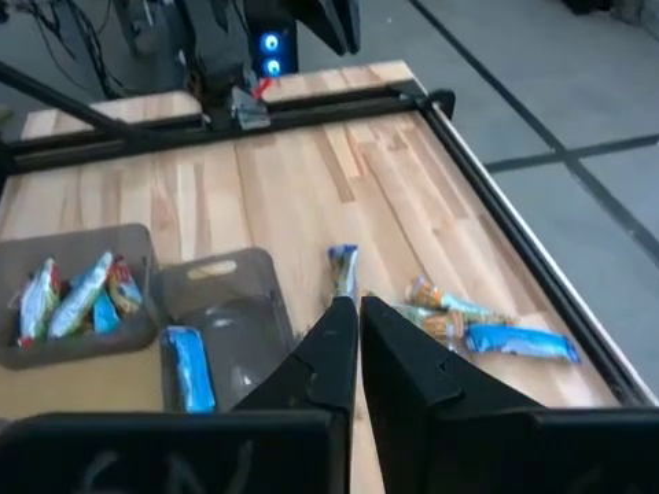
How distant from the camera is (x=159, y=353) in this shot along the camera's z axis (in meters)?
0.478

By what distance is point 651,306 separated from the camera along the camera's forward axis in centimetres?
156.2

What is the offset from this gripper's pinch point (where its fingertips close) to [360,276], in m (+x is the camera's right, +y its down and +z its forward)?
(0.031, 0.021, 0.483)

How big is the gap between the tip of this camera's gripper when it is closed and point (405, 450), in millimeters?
40

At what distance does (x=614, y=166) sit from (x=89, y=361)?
2253 millimetres

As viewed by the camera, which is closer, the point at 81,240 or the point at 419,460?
the point at 419,460

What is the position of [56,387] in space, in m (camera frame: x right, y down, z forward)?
(-0.303, 0.156, 0.489)

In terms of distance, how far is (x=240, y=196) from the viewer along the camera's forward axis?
0.691 m

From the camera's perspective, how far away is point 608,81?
2518 millimetres

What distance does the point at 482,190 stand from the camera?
0.684m

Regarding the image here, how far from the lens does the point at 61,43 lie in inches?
62.34

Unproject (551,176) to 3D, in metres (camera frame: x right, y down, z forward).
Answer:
(0.986, -0.315, 1.997)

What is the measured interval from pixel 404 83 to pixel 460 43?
2279 millimetres

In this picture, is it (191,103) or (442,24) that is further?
(442,24)

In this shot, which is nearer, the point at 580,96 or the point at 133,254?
the point at 133,254

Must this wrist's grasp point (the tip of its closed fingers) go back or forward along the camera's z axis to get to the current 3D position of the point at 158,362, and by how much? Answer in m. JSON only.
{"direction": "forward", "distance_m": 0.400}

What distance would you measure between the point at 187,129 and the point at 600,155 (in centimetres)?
202.1

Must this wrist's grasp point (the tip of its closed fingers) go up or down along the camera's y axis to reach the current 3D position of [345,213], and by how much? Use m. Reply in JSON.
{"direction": "up", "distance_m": 0.068}

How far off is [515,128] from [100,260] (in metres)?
2.161

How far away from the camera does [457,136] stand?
2.523 ft

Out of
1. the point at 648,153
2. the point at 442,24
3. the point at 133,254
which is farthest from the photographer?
the point at 442,24

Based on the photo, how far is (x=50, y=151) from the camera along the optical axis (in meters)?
0.744

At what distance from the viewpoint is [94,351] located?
503mm

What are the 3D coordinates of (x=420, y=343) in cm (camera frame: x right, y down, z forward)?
(1.6, 1.7, 8.0)

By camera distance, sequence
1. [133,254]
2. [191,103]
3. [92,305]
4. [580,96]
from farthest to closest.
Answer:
[580,96] → [191,103] → [133,254] → [92,305]

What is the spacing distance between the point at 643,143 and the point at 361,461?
2372 mm
